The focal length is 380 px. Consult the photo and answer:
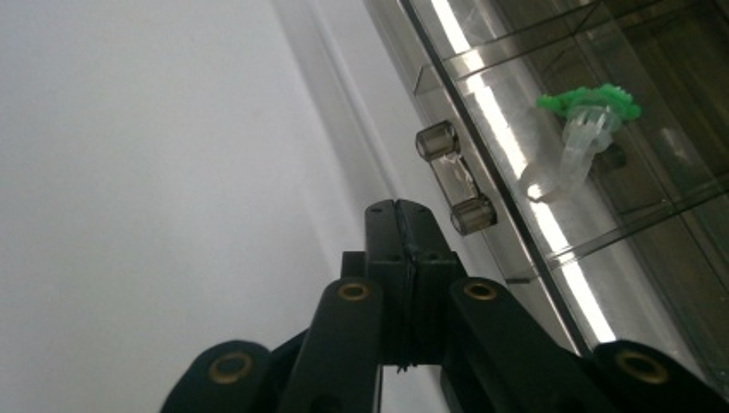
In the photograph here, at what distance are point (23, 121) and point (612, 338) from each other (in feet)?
0.84

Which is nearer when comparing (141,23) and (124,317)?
(124,317)

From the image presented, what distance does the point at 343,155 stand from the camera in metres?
0.16

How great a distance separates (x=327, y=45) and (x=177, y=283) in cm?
12.0

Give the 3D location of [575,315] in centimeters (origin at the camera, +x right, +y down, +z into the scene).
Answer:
(8.4, 4.4, 14.8)

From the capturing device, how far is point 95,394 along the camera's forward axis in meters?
0.13

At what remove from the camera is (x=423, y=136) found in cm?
11.4

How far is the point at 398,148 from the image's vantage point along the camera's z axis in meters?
0.16

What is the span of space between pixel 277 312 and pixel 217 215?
0.147 ft

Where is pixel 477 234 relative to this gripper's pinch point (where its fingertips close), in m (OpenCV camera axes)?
(0.038, 0.005, 0.042)

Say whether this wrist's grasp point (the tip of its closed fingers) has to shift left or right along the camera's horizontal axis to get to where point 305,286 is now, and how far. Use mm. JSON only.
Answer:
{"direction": "left", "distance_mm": 32}

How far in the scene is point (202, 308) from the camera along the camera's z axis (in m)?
0.14

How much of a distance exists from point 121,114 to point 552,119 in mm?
189

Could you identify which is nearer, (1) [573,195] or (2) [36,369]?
(2) [36,369]

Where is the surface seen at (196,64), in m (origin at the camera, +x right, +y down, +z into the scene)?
(-0.073, -0.062, 0.163)

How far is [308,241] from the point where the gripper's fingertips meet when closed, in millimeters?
48

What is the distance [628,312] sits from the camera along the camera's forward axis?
0.15 meters

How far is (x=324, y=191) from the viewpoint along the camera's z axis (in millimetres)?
154

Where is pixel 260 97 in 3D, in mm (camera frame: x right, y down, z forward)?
(-45, -47, 162)

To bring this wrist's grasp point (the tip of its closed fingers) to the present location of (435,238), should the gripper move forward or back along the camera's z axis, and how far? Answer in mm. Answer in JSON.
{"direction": "back", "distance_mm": 28}

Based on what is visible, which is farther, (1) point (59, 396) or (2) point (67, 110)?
(2) point (67, 110)

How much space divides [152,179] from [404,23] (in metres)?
0.13

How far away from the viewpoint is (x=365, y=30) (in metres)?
0.17

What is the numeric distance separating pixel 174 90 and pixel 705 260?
0.707ft

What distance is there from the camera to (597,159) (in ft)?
0.52
